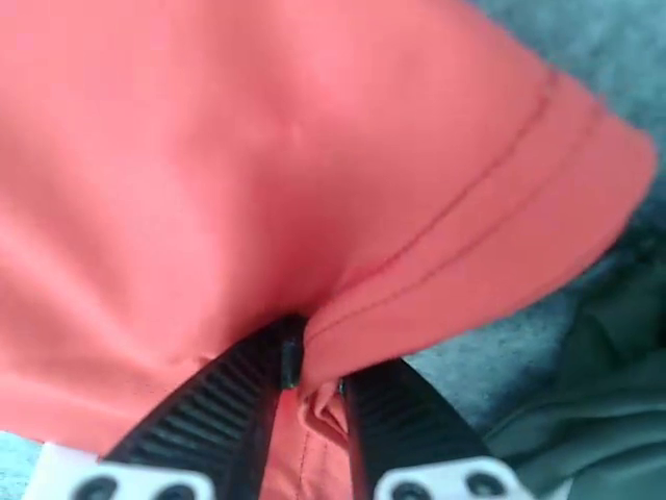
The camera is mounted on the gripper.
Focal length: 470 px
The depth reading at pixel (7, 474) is 21.2 cm.
